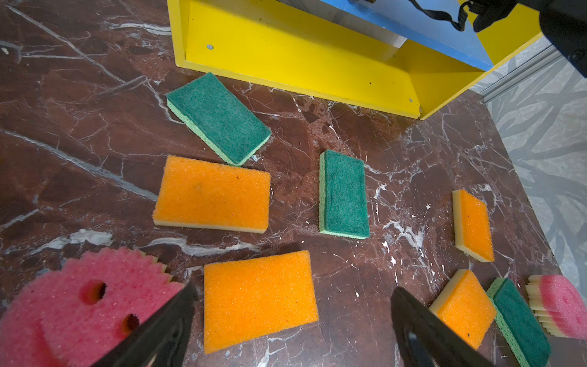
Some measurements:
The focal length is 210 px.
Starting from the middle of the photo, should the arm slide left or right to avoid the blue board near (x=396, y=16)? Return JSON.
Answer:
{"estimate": "left"}
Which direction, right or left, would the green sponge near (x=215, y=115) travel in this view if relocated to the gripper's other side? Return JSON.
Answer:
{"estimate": "right"}
